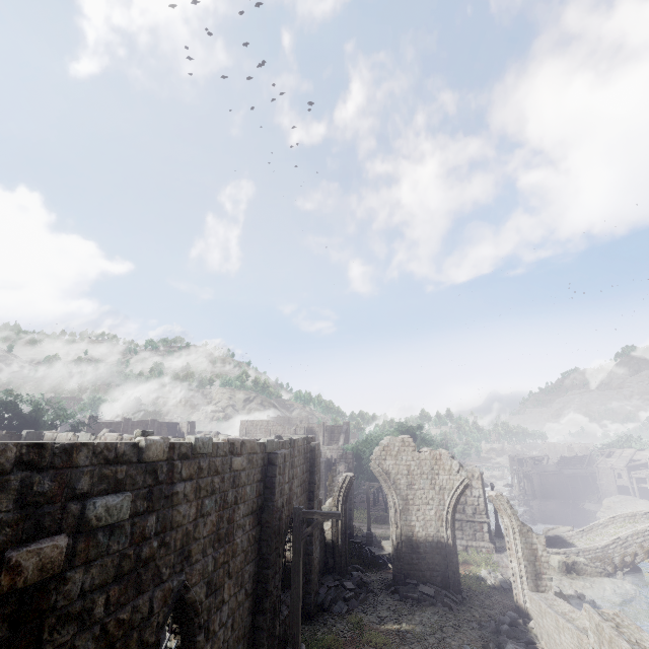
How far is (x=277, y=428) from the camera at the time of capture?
63.1m

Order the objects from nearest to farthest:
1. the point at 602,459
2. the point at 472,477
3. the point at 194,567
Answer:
the point at 194,567
the point at 472,477
the point at 602,459

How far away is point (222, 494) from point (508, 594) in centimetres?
2009

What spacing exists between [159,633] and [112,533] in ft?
7.45

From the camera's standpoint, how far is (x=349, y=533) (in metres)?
26.7

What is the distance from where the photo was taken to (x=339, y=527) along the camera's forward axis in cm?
1856

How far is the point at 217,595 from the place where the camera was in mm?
7465

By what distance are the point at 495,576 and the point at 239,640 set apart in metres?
18.7

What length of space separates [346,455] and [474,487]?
10.7 m

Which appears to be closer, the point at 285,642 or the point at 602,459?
the point at 285,642

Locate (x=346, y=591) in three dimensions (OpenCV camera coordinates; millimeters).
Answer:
(1072, 13136, 15953)

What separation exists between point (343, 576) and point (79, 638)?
17.2 metres

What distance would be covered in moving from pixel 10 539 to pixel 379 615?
16.0 meters

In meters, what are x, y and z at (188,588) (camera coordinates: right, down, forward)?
(-2.70, 5.23, 6.43)

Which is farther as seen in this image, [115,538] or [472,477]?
[472,477]

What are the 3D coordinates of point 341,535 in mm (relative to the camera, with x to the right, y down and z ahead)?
(947, 11972, 18375)

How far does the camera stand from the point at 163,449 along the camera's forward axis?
19.6ft

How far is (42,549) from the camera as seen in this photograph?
154 inches

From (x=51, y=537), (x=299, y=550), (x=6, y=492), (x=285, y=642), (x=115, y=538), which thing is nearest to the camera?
(x=6, y=492)

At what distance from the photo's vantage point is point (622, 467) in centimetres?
5941

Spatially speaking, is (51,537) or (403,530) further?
(403,530)

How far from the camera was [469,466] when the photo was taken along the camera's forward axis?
28938 mm

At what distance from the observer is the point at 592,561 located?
24859 millimetres
